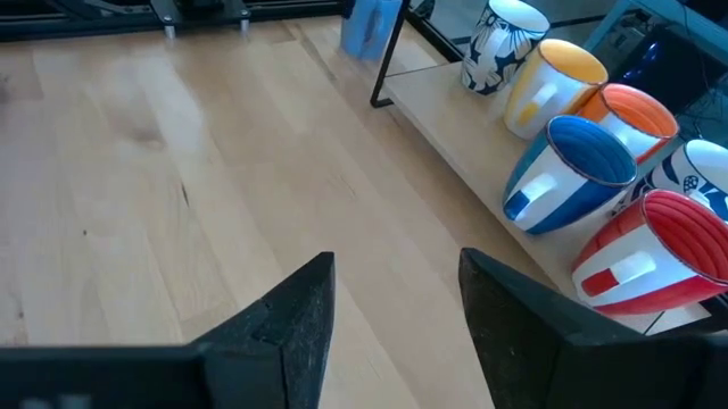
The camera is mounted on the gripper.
Suppose a haze effect is added that grows stronger toward the top of the picture; which of the handle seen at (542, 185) or the red mug seen at (651, 265) looks hazier?
Answer:
The handle
Pushing a blind up over this picture from the bottom, which disappears first: the red mug seen at (651, 265) or the handle?
Answer:
The red mug
If I push the red mug seen at (651, 265) from its right side, will it move away from the centre or toward the centre of the photo?
Answer:
Toward the centre
